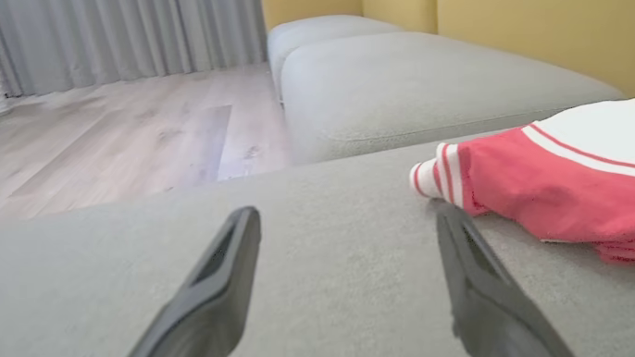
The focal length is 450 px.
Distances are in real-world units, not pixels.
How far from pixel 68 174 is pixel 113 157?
180mm

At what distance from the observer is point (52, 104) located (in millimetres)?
3083

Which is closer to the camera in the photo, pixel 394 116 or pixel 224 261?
pixel 224 261

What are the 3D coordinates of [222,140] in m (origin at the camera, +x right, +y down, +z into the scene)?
(-0.386, -0.157, 1.880)

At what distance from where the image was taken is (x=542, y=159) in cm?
29.4

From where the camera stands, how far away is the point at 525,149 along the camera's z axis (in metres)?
0.309

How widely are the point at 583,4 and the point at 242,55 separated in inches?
121.73

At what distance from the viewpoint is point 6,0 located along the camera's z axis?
333.7 cm

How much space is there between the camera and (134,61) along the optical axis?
360.6cm

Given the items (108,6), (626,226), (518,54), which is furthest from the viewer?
(108,6)

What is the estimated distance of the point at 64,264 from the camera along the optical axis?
1.159 feet

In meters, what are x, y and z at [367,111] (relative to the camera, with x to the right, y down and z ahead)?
(0.081, -0.109, 0.732)

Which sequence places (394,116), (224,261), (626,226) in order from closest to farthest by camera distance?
(224,261)
(626,226)
(394,116)

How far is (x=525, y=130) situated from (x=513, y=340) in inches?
12.59

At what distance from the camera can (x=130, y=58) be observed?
141.37 inches

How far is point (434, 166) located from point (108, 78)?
3808 mm

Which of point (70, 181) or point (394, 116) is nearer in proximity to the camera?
point (394, 116)

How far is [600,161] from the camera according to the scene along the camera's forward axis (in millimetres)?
283

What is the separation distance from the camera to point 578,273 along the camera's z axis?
25.2 cm

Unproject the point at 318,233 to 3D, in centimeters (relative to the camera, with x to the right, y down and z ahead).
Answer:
(0.1, 4.0, 33.2)

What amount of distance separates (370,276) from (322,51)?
116.1cm

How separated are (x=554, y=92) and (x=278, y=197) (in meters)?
0.551

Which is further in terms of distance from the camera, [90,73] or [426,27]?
[90,73]
